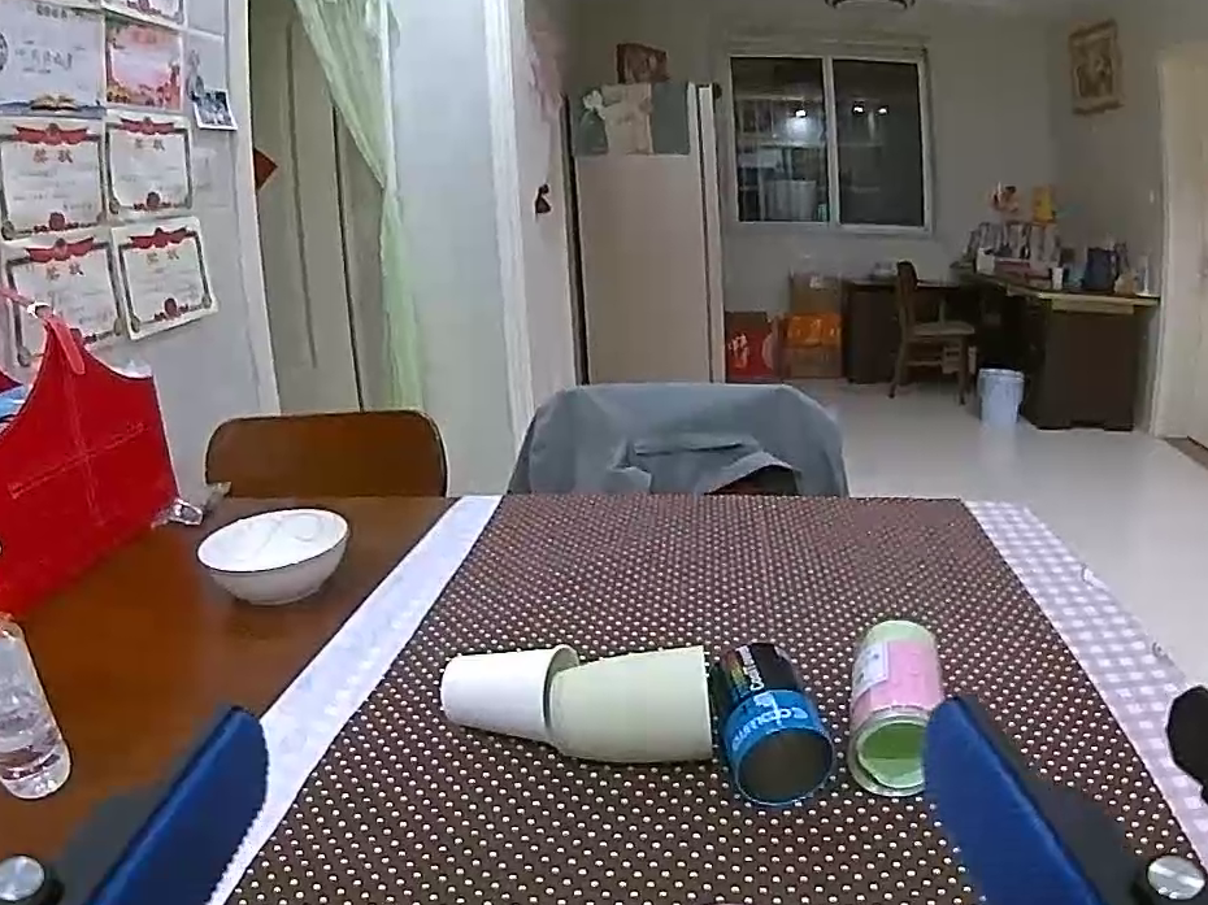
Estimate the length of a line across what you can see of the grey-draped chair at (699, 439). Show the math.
Actual size: about 50.9 cm
Endpoints: (521, 439), (842, 440)
Apparent size = sqrt((842 - 521)^2 + (440 - 439)^2) = 321 px
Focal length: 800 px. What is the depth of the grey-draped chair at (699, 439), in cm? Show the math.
Depth = focal length * actual size / apparent size = 800 * 50.9 / 321 = 126.9 cm
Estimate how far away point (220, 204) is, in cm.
151.5
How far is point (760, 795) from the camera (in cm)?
47.5
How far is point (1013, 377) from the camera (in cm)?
359.3
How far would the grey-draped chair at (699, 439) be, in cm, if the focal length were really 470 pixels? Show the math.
Depth = focal length * actual size / apparent size = 470 * 50.9 / 321 = 74.5 cm
